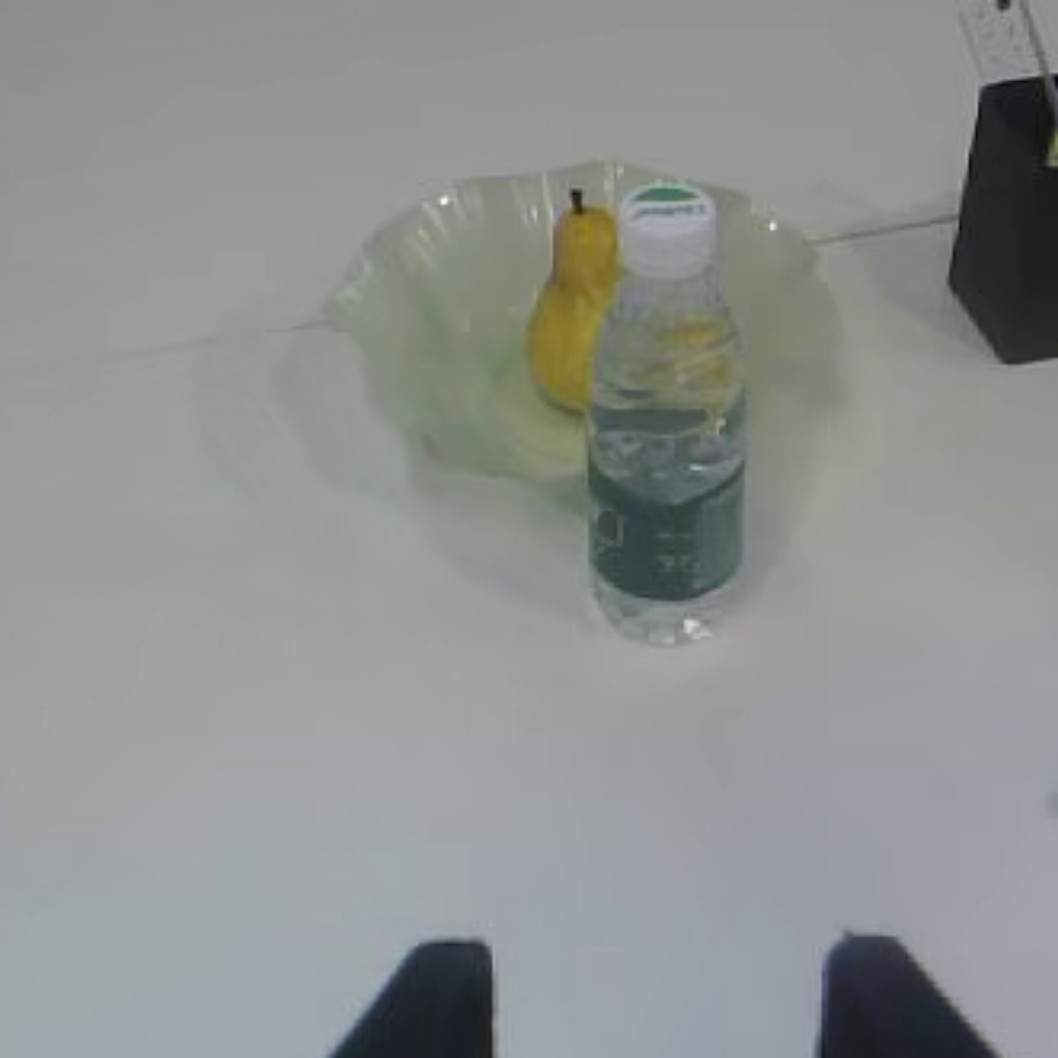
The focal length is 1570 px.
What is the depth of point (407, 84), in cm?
92.1
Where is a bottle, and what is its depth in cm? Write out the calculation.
Pixel: (669, 356)
Edge pixels: (589, 413), (743, 413)
Size in pixels = 743 - 589 = 154 px
Physical size ≈ 5.4 cm
Distance from the camera = focal length * physical size / size in pixels = 1570 * 5.4 / 154 = 55.1 cm
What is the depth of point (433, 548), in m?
0.655
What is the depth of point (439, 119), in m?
0.893
